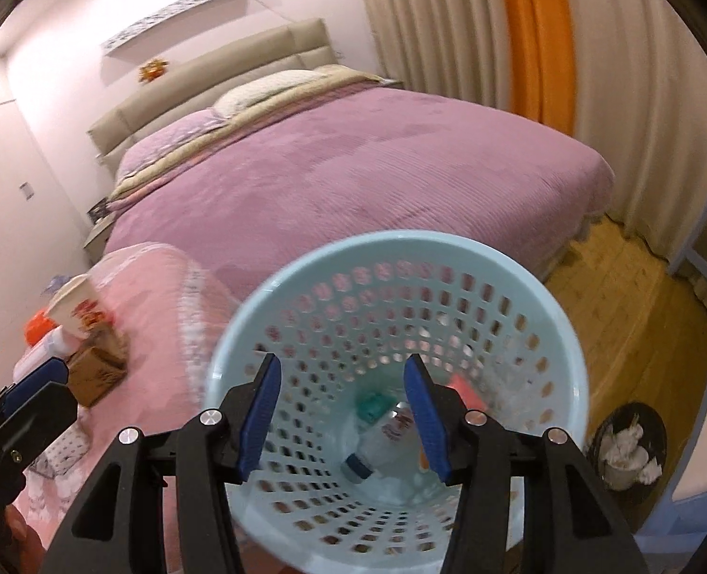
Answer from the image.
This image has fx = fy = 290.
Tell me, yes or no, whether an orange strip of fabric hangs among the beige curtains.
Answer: Yes, an orange strip of fabric hangs among the beige curtains.
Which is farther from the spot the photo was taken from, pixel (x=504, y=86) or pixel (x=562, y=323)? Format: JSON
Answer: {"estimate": "pixel (x=504, y=86)"}
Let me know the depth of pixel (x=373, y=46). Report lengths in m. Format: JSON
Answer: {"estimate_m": 1.895}
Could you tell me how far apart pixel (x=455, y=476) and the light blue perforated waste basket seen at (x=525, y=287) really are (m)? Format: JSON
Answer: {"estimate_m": 0.182}
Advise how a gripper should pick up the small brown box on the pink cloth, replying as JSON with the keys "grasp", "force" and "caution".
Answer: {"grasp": "pinch two opposite sides", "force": "gentle", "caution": "avoid crushing it or knocking the items beside it"}
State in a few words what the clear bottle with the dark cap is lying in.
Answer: The light blue perforated basket
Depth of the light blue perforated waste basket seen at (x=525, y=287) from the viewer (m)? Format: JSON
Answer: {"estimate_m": 0.200}
